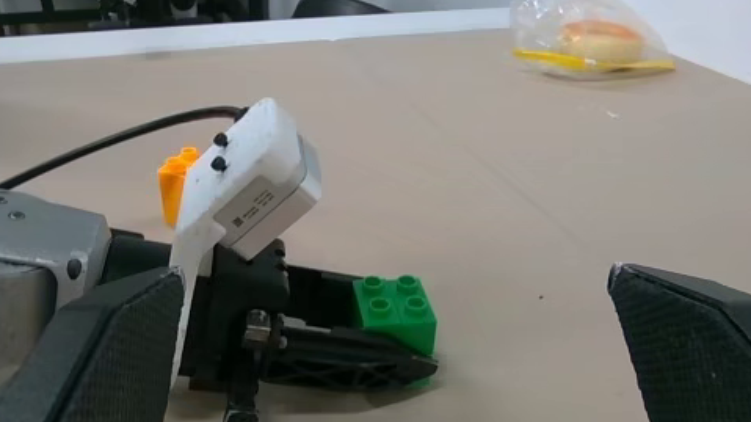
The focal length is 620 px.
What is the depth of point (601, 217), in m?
0.406
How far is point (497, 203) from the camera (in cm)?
41.9
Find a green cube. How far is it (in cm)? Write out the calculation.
Pixel: (394, 308)
Endpoints: (359, 317), (433, 314)
Span in pixels = √((433 - 359)² + (317 - 314)²) = 74 px
Physical span ≈ 3.2 cm
Depth = focal length × physical span / span in pixels = 620 × 3.2 / 74 = 26.8 cm
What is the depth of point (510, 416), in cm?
25.7
